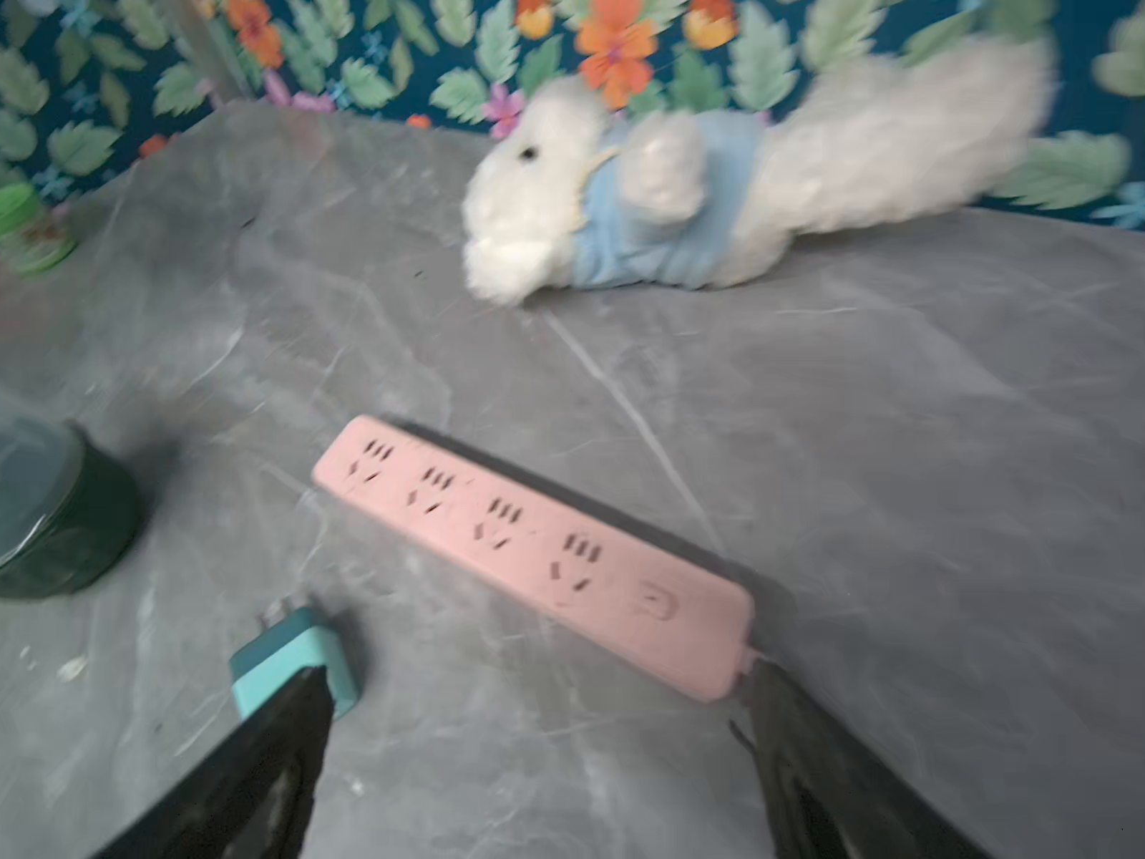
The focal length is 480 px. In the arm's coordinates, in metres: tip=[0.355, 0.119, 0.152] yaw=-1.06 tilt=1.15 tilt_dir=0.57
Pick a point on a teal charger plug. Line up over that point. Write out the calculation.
Teal charger plug: pixel (298, 642)
Going straight down, the gripper lands at: (569, 769)
Gap right in the image ~ -0.119 m
Gap up in the image ~ 0.043 m
Image right, in the arm's axes = (cos(yaw), sin(yaw)) = (cos(-1.06), sin(-1.06)) = (0.489, -0.872)
Image up, in the arm's axes = (-sin(yaw), cos(yaw)) = (0.872, 0.489)
Move = gap right * image right + gap up * image up = -0.119 * (0.489, -0.872) + 0.043 * (0.872, 0.489) = (-0.021, 0.125) m
New position = tip + move = (0.355, 0.119) + (-0.021, 0.125) = (0.334, 0.244) m
Distance to move = sqrt((-0.021)**2 + 0.125**2) = 0.127 m
Lined up to begin with (within 0.02 m)? 0.127 >= 0.02, so no
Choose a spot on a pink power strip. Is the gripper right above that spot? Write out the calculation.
Pink power strip: pixel (622, 592)
Going straight down, the gripper lands at: (569, 769)
Gap right in the image ~ 0.028 m
Gap up in the image ~ 0.056 m
Image right, in the arm's axes = (cos(yaw), sin(yaw)) = (cos(-1.06), sin(-1.06)) = (0.489, -0.872)
Image up, in the arm's axes = (-sin(yaw), cos(yaw)) = (0.872, 0.489)
Move = gap right * image right + gap up * image up = 0.028 * (0.489, -0.872) + 0.056 * (0.872, 0.489) = (0.063, 0.003) m
New position = tip + move = (0.355, 0.119) + (0.063, 0.003) = (0.418, 0.122) m
Distance to move = sqrt(0.063**2 + 0.003**2) = 0.063 m
Lined up (within 0.02 m)? 0.063 >= 0.02, so no
